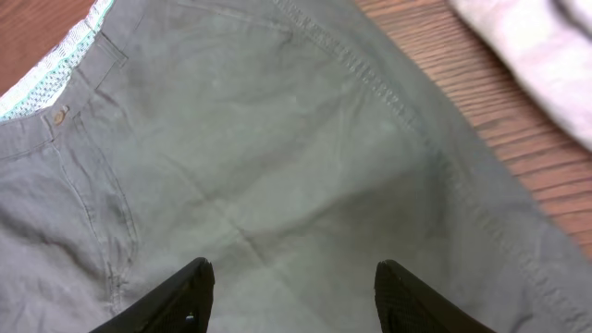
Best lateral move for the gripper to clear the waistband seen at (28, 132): right.
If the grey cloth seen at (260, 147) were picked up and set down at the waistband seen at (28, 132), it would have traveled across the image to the left.
